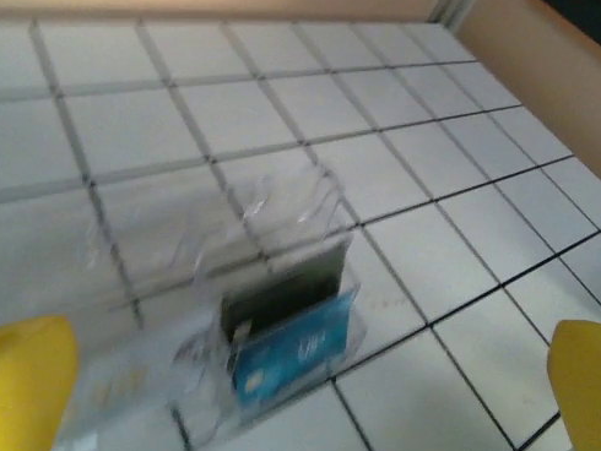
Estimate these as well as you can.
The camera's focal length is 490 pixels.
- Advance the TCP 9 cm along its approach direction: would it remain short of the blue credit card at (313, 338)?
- yes
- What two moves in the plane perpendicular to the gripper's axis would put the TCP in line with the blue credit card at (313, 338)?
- right: 0.3 cm, down: 15.5 cm
